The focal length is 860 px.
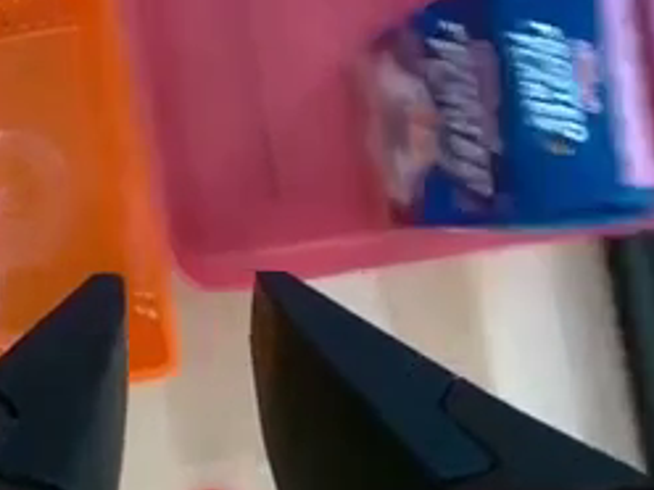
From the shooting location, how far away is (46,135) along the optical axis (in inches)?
12.95

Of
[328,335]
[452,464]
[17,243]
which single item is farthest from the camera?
[17,243]

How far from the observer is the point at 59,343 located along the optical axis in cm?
8.0

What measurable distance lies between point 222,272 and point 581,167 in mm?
149

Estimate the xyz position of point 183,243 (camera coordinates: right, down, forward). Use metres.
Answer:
(-0.058, 0.000, 0.343)

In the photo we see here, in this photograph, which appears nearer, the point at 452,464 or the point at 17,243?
the point at 452,464

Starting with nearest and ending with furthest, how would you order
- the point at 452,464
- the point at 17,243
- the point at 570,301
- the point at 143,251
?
1. the point at 452,464
2. the point at 143,251
3. the point at 17,243
4. the point at 570,301

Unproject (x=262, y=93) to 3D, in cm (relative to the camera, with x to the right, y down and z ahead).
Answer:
(-2.7, -6.2, 35.2)

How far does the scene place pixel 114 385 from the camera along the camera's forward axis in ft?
0.265

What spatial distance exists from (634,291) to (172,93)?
196 millimetres

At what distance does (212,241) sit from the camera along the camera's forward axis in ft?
1.137

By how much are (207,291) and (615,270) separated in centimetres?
16.5

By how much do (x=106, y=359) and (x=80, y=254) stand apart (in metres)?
0.265

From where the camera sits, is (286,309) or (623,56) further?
(623,56)

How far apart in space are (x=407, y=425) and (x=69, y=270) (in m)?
0.280

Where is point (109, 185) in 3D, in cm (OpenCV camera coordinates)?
(-8.6, -2.3, 33.4)

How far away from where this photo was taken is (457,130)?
271mm

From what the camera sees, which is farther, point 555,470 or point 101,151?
point 101,151

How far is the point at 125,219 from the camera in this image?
0.330 meters

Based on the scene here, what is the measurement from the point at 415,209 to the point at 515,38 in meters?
0.085

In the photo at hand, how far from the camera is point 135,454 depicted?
339 mm

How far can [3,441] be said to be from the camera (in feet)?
0.202

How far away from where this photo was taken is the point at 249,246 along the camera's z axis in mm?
349
